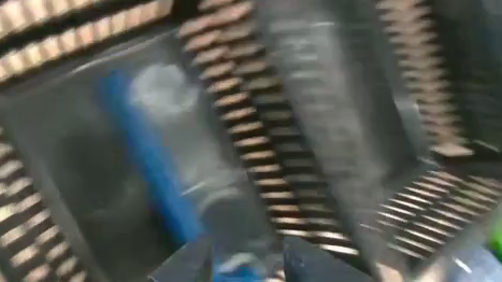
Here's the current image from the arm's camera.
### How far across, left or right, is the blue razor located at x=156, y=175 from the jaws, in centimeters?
3.8 centimeters left

